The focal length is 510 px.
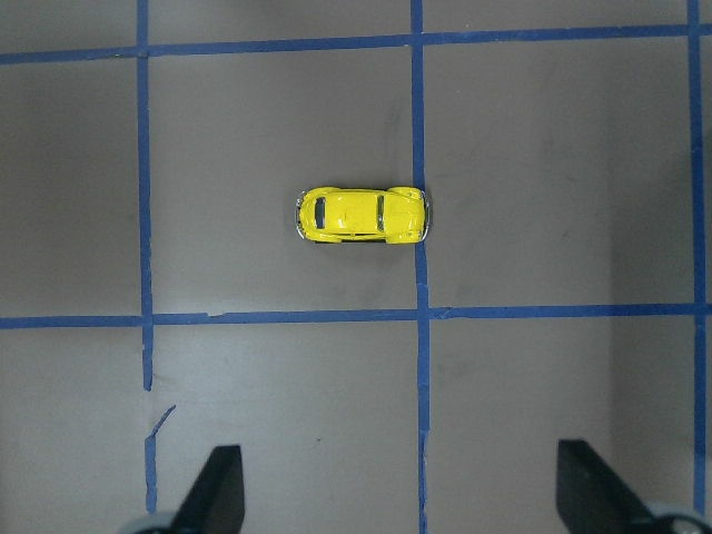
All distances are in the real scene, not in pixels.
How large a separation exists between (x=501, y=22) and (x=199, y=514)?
1.491 ft

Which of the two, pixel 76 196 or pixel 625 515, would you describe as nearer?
pixel 625 515

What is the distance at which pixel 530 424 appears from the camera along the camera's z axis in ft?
1.486

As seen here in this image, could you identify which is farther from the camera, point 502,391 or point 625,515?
point 502,391

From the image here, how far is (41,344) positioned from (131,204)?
154 millimetres

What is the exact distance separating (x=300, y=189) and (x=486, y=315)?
19.8 centimetres

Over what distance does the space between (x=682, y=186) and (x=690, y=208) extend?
2.0cm

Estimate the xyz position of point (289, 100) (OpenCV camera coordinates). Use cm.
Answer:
(-6.5, -14.4, 45.5)

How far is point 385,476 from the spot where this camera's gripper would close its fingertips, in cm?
32.6

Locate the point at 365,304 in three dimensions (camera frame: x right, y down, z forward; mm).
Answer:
(2, 36, 457)

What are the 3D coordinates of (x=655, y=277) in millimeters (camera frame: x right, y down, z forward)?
(255, 12, 446)

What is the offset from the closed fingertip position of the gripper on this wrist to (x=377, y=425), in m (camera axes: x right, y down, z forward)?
(0.002, 0.084, 0.298)

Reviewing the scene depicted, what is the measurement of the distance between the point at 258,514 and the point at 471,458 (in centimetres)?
19.8

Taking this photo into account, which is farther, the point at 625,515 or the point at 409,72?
the point at 409,72

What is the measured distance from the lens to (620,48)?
0.443m

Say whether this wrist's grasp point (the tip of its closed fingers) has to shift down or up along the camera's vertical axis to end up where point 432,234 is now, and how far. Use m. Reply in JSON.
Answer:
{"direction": "up", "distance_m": 0.086}

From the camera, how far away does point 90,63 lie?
1.510 feet

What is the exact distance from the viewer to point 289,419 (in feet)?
1.512

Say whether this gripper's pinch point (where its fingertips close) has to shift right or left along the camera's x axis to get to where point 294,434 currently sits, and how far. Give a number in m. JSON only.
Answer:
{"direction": "left", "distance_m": 0.072}

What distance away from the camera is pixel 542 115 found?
447mm

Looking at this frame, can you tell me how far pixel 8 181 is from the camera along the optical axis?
18.33 inches

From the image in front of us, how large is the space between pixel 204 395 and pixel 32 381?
160 mm

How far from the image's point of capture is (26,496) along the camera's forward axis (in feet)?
1.550

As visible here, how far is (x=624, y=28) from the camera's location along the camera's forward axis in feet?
1.452

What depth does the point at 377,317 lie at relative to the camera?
457 mm
